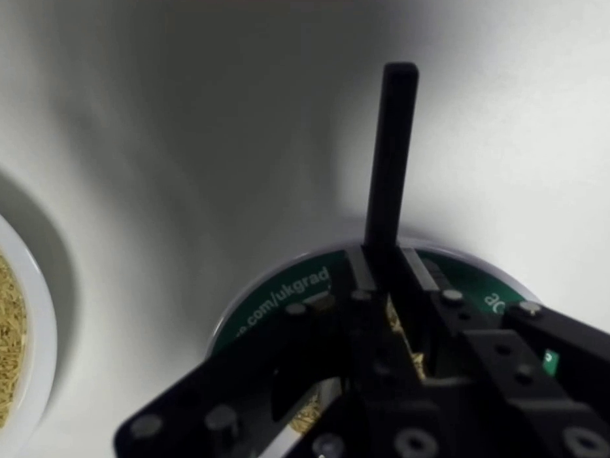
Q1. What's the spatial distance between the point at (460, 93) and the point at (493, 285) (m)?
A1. 0.086

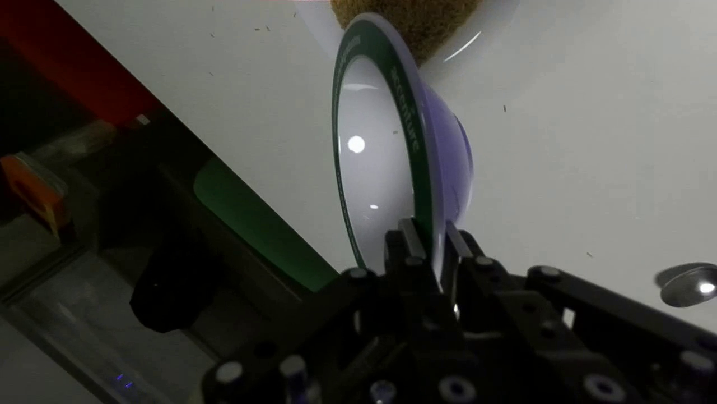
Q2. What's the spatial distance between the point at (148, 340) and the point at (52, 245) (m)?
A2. 0.881

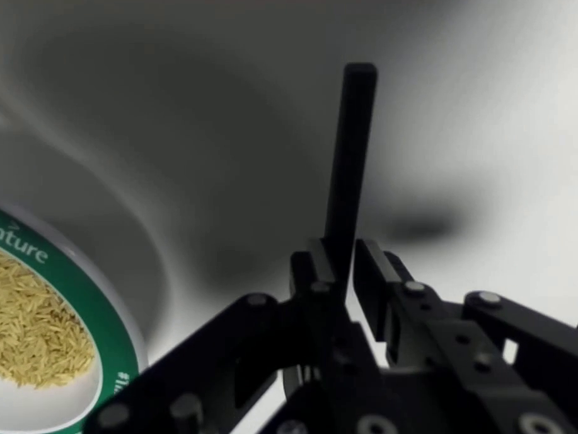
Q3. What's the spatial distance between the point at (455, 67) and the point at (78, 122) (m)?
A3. 0.146

